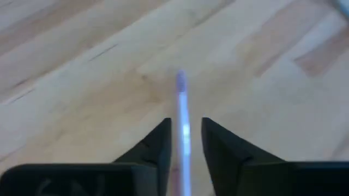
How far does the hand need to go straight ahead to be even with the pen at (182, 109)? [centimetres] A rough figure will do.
6 centimeters.
